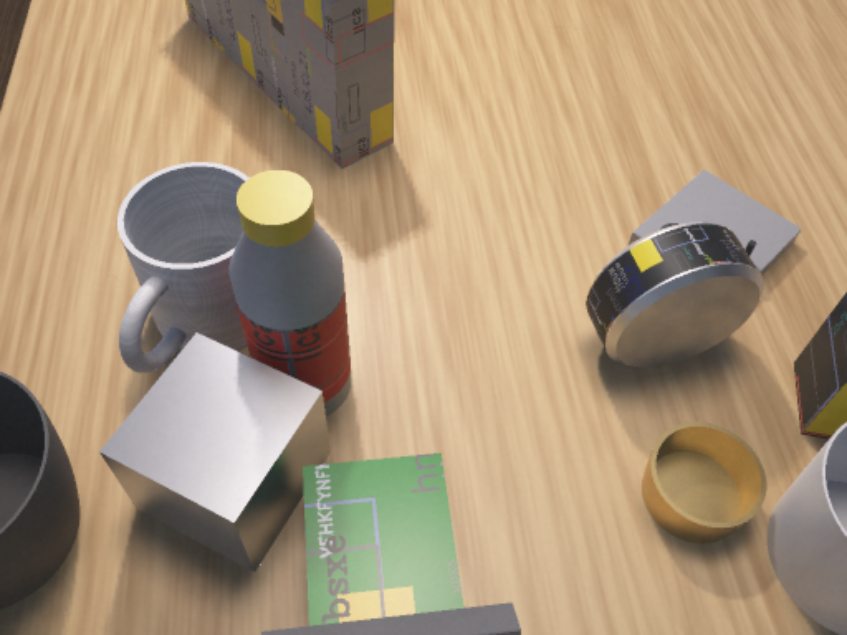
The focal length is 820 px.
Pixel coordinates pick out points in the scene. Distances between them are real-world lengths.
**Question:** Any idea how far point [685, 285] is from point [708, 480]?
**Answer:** About 10.2cm.

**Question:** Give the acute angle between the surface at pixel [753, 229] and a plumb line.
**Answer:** About 90 degrees.

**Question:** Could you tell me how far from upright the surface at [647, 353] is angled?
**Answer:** About 0 degrees.

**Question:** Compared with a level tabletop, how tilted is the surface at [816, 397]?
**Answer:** About 90 degrees.

